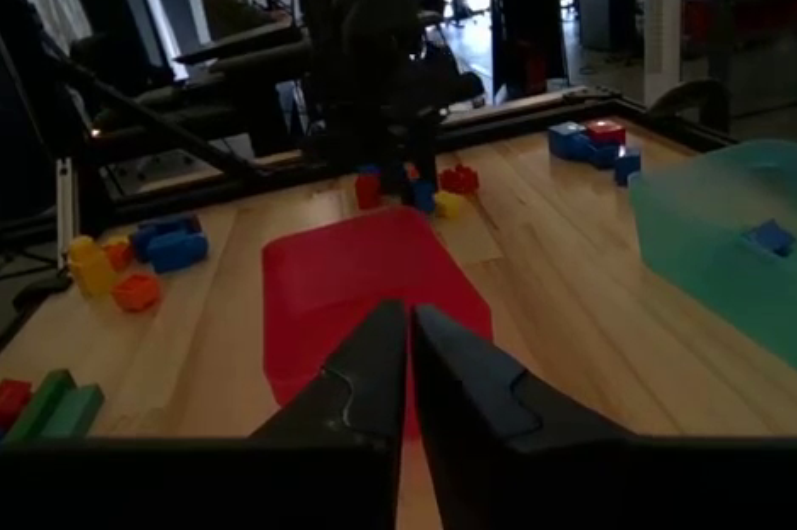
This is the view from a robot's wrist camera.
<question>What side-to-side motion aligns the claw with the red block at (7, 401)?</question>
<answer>Left: 256mm.</answer>
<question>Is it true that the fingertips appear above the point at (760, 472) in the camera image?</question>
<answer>Yep.</answer>
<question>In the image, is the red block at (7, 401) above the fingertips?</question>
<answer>Nope.</answer>
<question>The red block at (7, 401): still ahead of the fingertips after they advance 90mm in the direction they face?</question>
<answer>Yep.</answer>
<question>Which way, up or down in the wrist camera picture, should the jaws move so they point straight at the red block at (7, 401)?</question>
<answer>Down.</answer>
